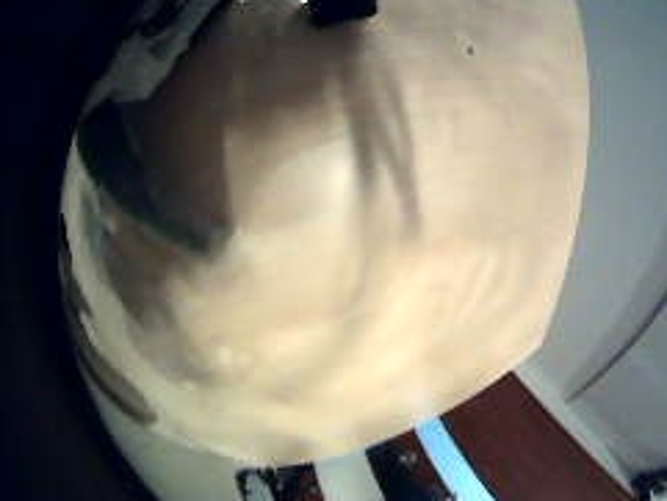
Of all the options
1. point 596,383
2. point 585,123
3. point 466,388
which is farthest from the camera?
point 596,383

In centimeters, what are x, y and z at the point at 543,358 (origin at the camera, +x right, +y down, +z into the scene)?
(103.9, 64.5, 64.1)

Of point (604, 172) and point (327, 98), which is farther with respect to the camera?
point (604, 172)

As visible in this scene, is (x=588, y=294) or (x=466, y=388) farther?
(x=588, y=294)

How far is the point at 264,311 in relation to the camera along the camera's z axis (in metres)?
0.089

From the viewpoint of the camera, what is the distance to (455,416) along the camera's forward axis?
0.845 metres

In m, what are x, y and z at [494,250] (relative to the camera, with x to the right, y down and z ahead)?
(0.079, 0.001, 0.082)

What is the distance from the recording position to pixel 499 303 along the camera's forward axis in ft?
0.339

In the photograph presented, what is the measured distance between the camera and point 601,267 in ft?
0.814

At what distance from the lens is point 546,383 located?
631 mm

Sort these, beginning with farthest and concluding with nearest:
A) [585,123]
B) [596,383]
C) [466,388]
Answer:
[596,383]
[466,388]
[585,123]

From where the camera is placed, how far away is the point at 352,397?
0.130 metres

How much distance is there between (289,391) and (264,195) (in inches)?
4.42

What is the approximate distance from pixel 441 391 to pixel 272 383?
0.145m

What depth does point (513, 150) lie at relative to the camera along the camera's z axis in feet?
0.192

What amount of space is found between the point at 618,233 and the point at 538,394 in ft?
3.633

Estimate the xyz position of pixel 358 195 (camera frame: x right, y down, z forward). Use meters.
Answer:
(0.007, -0.018, 0.068)

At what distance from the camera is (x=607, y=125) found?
4.88 inches

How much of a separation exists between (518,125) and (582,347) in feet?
3.409

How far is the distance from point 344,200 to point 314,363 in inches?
3.36

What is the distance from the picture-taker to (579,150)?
53 millimetres

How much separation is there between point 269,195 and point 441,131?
0.060 m
